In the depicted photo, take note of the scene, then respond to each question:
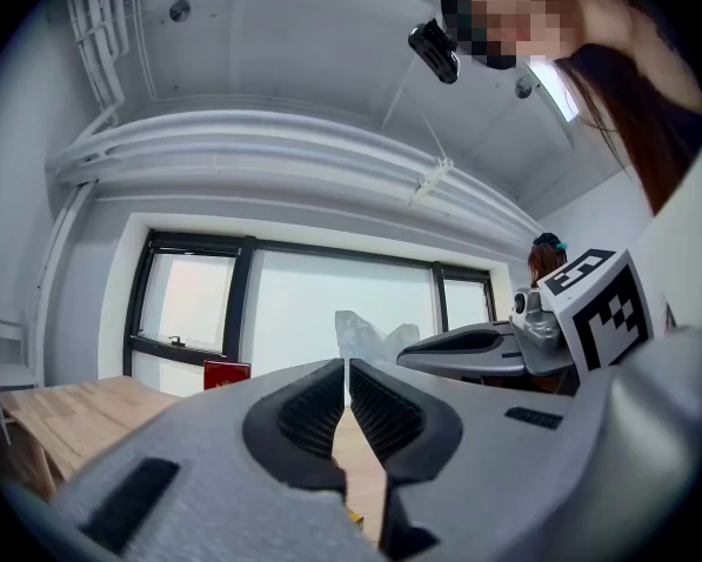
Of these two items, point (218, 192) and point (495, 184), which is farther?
point (495, 184)

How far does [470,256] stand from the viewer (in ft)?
4.839

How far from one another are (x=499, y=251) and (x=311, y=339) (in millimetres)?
2142

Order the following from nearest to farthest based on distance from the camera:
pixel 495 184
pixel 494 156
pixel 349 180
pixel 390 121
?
1. pixel 349 180
2. pixel 390 121
3. pixel 494 156
4. pixel 495 184

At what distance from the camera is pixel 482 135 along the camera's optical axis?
1490 mm

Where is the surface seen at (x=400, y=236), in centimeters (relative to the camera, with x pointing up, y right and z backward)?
(32.2, 36.4, -125.6)

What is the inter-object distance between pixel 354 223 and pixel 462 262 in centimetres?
121.1

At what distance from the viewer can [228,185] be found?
3.142 feet

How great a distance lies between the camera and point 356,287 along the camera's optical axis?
55.62 inches

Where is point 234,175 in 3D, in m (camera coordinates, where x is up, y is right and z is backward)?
(0.655, -0.726, -0.881)

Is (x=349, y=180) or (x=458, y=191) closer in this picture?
(x=349, y=180)

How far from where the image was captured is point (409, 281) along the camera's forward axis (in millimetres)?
1571

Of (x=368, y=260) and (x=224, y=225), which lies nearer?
(x=224, y=225)

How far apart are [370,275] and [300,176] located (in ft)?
3.007

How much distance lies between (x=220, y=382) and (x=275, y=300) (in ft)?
2.483

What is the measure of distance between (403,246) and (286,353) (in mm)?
1166

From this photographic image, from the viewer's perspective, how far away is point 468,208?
1.156 m

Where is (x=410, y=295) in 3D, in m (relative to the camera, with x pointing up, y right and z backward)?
(-0.133, 0.532, -1.537)

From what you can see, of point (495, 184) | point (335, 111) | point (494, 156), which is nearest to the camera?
point (335, 111)

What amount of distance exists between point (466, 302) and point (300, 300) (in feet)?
5.433

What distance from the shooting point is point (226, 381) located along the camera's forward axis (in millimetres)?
510

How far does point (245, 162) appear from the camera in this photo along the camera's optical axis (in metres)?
0.756

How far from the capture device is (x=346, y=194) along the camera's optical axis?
1.122m
